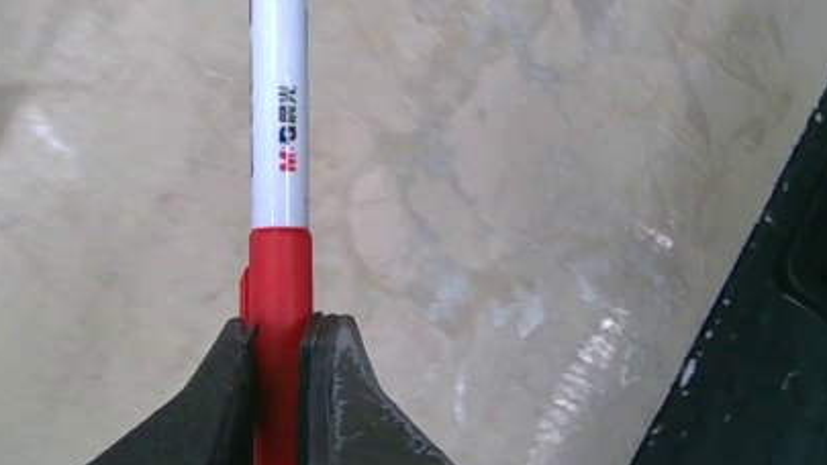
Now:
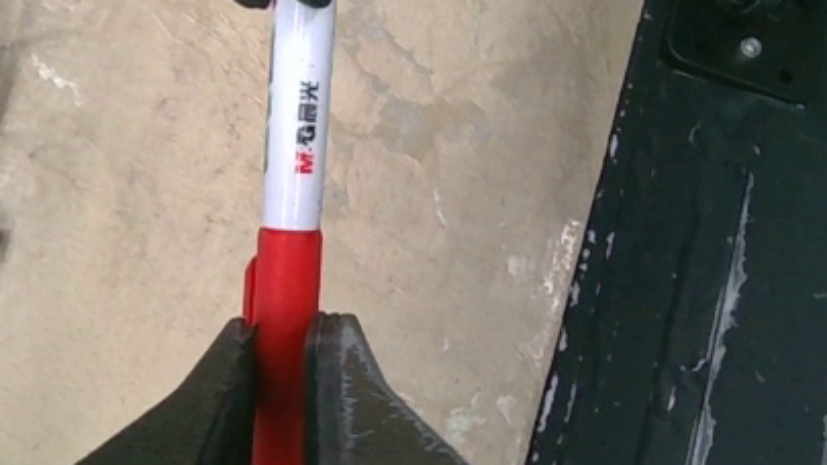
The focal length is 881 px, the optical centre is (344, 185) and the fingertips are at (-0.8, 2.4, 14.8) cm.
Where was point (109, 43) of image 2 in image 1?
[123, 111]
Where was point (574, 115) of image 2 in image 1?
[650, 322]
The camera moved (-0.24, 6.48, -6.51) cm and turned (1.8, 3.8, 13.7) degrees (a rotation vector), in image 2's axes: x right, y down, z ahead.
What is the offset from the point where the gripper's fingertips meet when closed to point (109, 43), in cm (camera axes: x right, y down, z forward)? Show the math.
Same point in image 1: (123, 111)
Lens distortion: small
Corrected for the turn = (123, 111) rotated by (-1.8, -3.8, -13.7) degrees = (52, 200)
Shift in y = 200 - 43 = 157 px
Pixels from centre = 200 - 185 = 15 px
Depth = (focal length · move down - pixels from centre · move ahead) / shift = (881 · 6.48 - 15 · (-6.51)) / 157 = (5708.88 - (-97.65)) / 157 = 5806.53 / 157 = 37.0 cm
Right of the camera = (x - centre x) · depth / focal length = (109 - 344) · 37.0 / 881 = -9.9 cm
Down from the camera = (y - centre y) · depth / focal length = (43 - 185) · 37.0 / 881 = -6.0 cm
From the fingertips = (right, down, depth) - fingertips = (-9.9, -6.0, 37.0) - (-0.8, 2.4, 14.8) = (-9.1, -8.4, 22.2) cm
Would closing now pinch that exact spot? no
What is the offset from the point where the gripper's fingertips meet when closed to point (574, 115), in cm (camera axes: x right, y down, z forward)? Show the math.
Same point in image 1: (650, 322)
Lens distortion: small
Corrected for the turn = (650, 322) rotated by (-1.8, -3.8, -13.7) degrees = (614, 279)
Shift in y = 279 - 115 = 164 px
Pixels from centre = 279 - 185 = 94 px
Depth = (focal length · move down - pixels from centre · move ahead) / shift = (881 · 6.48 - 94 · (-6.51)) / 164 = (5708.88 - (-611.94)) / 164 = 6320.82 / 164 = 38.5 cm
Right of the camera = (x - centre x) · depth / focal length = (574 - 344) · 38.5 / 881 = 10.1 cm
Down from the camera = (y - centre y) · depth / focal length = (115 - 185) · 38.5 / 881 = -3.1 cm
From the fingertips = (right, down, depth) - fingertips = (10.1, -3.1, 38.5) - (-0.8, 2.4, 14.8) = (10.9, -5.5, 23.7) cm
Would closing now pinch that exact spot? no
